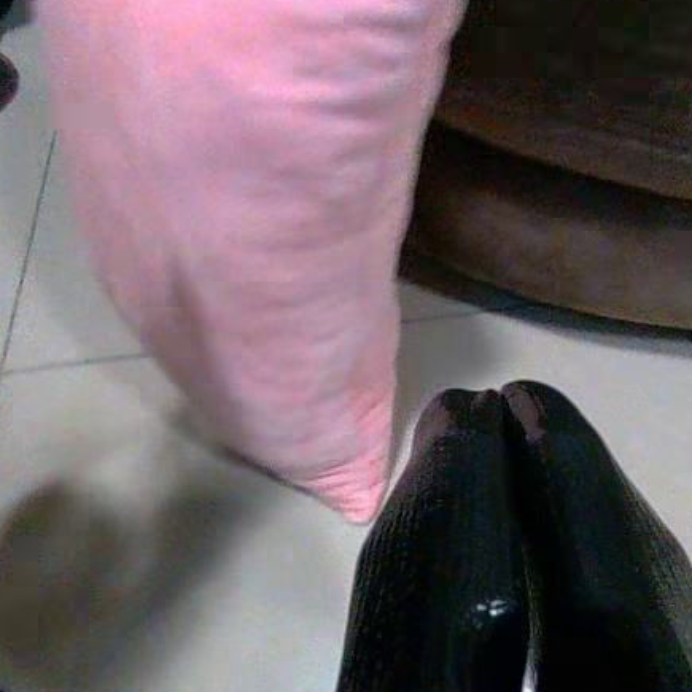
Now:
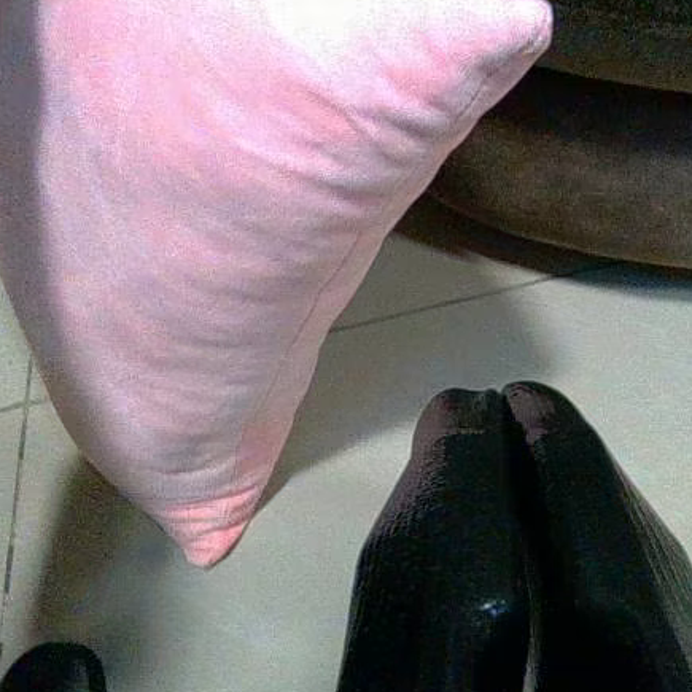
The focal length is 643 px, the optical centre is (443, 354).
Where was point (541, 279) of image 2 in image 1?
[475, 311]
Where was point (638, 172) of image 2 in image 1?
[554, 232]
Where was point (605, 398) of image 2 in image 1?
hidden
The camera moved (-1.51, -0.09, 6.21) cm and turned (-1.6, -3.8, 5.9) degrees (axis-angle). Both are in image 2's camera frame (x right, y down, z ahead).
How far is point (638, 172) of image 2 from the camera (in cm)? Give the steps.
Same point in image 1: (554, 232)
Lens distortion: small
Without the rotation = (554, 232) rotated by (1.6, 3.8, -5.9) degrees = (585, 198)
Parallax in x = 585 - 638 = -53 px
Pixels from centre = 585 - 443 = 142 px
Depth = (focal length · move right - pixels from centre · move ahead) / parallax = (643 · (-1.51) - 142 · 6.21) / (-53) = (-970.93 - 881.82) / (-53) = -1852.75 / (-53) = 35.0 cm
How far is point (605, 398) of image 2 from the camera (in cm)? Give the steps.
Same point in image 1: hidden, so can't triangulate
Depth by eye ≈ 48.2 cm
